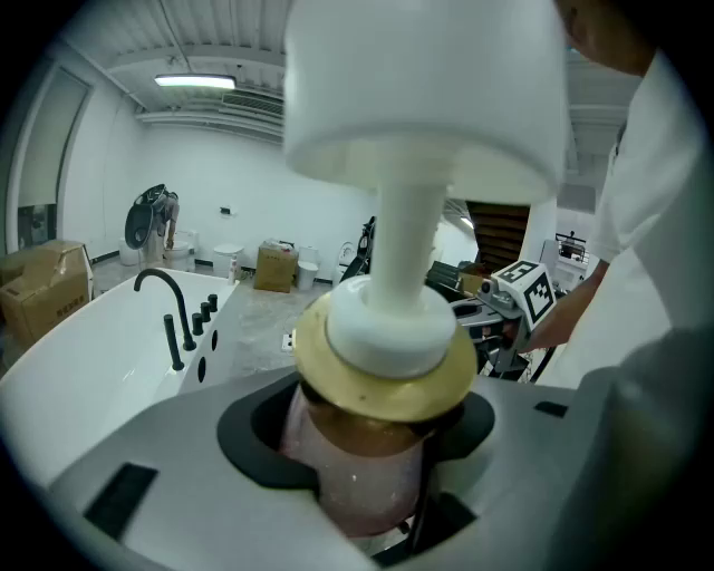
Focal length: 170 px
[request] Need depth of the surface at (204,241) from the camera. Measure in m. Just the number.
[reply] 2.43
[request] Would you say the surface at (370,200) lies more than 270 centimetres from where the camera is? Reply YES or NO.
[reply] YES.
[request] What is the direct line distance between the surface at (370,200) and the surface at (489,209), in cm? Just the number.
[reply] 244
